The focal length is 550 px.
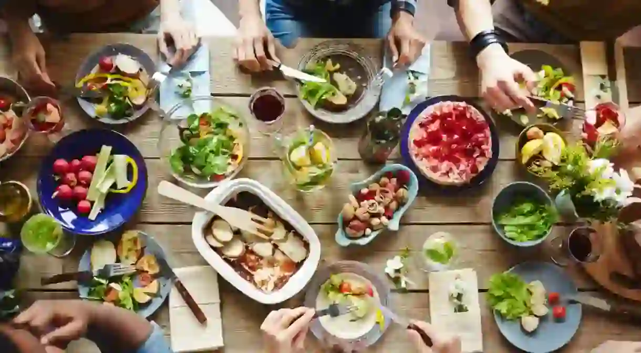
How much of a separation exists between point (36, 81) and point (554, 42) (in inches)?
48.4

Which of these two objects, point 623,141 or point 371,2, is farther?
point 371,2

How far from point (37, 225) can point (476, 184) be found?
0.95 meters

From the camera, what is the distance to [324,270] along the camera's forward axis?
1198 millimetres

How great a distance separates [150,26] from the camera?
138 centimetres

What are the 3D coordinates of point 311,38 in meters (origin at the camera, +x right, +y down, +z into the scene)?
(-0.02, -0.33, 1.31)

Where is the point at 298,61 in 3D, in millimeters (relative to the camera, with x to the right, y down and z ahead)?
(-52, -271, 1303)

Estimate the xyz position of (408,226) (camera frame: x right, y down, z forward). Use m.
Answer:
(0.20, 0.11, 1.24)

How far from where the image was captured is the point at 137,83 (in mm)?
1237

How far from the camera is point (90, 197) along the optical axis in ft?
3.85

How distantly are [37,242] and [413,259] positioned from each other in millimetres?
800

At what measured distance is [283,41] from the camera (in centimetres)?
148

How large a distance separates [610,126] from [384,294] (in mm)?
640

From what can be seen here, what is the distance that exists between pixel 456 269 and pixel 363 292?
220 mm

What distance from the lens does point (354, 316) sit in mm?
1179

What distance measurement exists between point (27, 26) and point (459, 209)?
1.04m

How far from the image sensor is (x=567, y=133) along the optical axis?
4.30ft

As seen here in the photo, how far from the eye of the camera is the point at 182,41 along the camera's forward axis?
1.25m

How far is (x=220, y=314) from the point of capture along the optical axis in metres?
1.17

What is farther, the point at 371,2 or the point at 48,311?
the point at 371,2
